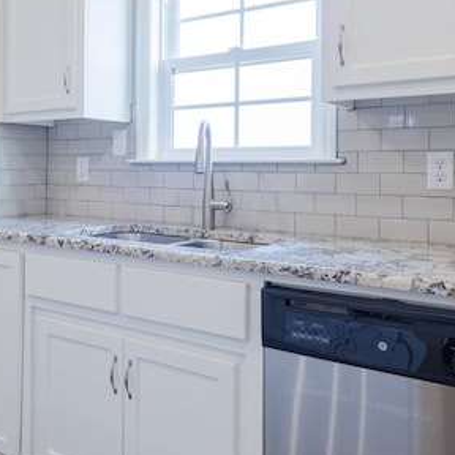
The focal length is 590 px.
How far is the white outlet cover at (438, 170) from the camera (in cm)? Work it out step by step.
Edge pixels: (440, 151), (440, 190)
True size ≈ 12.9 cm
Apparent size = 190 - 151 = 39 px
Depth = focal length × true size / apparent size = 590 × 12.9 / 39 = 195.2 cm
